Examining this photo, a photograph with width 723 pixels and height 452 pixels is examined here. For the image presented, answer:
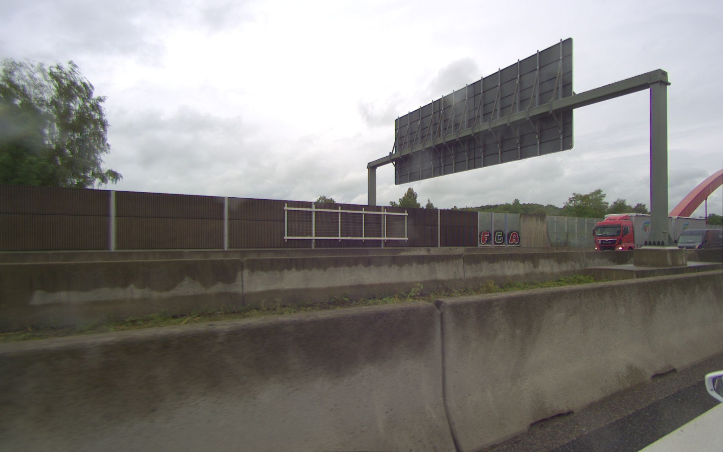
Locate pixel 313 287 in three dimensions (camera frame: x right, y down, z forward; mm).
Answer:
(-1092, 1217, 8020)

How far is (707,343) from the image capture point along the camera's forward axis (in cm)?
477

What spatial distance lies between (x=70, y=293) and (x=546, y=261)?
12561 mm

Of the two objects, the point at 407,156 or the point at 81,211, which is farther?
the point at 407,156

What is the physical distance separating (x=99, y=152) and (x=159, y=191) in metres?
18.8

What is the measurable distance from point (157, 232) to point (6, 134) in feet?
48.0

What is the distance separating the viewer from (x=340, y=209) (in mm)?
27581

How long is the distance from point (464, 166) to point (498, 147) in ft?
8.18

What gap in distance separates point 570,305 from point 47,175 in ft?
126

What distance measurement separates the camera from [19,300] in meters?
5.57

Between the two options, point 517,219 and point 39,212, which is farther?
point 517,219

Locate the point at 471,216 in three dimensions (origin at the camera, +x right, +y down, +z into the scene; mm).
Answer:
(10038, -1095, 34764)

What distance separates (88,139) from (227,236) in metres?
20.4

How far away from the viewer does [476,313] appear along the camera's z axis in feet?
9.31

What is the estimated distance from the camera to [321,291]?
808 centimetres

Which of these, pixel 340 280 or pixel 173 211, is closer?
pixel 340 280

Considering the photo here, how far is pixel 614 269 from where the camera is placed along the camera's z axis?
1165cm

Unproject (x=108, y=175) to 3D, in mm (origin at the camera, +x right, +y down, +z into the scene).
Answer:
(-23939, -4811, 34692)

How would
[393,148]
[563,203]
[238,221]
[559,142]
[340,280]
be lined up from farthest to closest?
[563,203] → [393,148] → [238,221] → [559,142] → [340,280]

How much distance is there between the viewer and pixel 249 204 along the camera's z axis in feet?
80.2

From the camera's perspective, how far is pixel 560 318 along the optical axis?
340 cm

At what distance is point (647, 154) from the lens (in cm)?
1357

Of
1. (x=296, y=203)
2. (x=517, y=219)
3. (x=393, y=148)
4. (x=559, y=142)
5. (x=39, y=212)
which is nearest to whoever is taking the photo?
(x=559, y=142)
